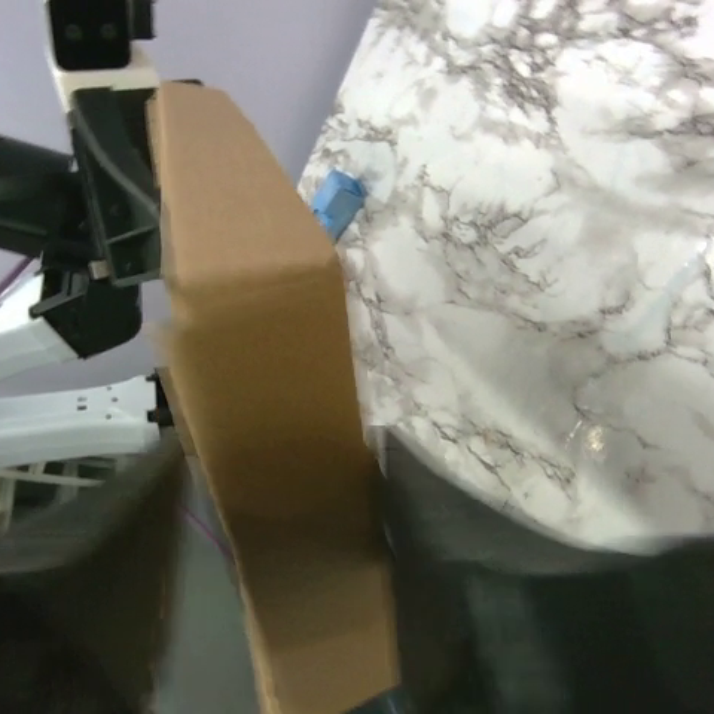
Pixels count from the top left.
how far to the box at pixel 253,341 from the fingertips 0.059 meters from the fingertips.
